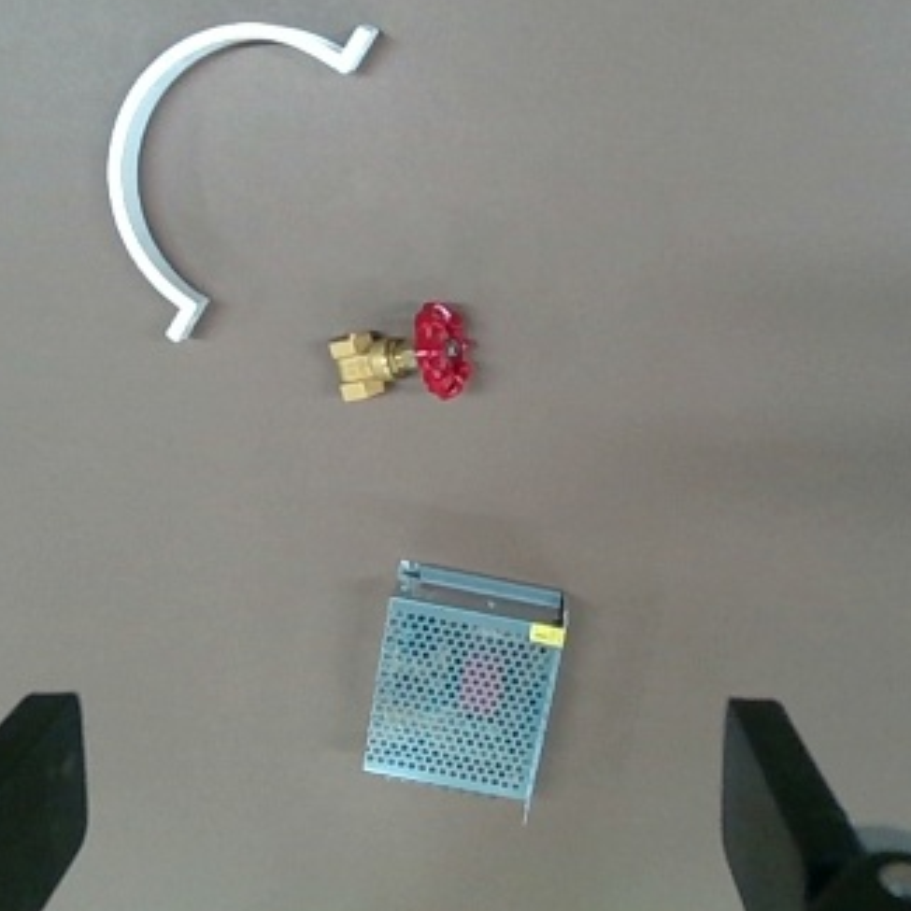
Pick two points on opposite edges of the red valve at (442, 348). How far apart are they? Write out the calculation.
Real size ≈ 5.1 cm
Edge pixels: (442, 304), (442, 399)
Size in pixels = 399 − 304 = 95 px
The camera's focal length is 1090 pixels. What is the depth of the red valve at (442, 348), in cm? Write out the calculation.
Depth = focal length × real size ÷ size in pixels = 1090 × 5.1 ÷ 95 = 58.5 cm
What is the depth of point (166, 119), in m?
0.596
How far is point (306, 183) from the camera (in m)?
0.598
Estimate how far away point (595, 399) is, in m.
0.609
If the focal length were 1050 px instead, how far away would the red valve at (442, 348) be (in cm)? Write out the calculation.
Depth = focal length × real size ÷ size in pixels = 1050 × 5.1 ÷ 95 = 56.4 cm
